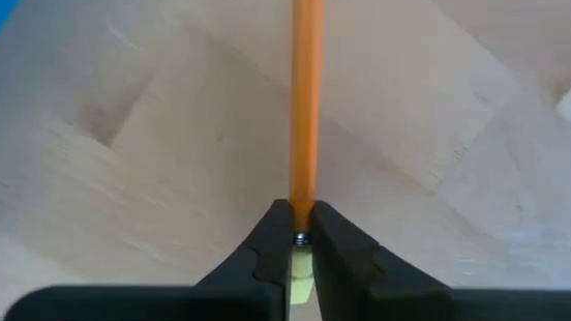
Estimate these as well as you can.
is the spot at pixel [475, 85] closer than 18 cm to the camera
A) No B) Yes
B
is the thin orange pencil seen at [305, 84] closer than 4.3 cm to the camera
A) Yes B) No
B
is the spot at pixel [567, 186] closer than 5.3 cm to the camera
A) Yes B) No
B
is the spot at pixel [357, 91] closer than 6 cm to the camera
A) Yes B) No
B
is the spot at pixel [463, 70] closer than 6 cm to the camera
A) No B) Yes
A
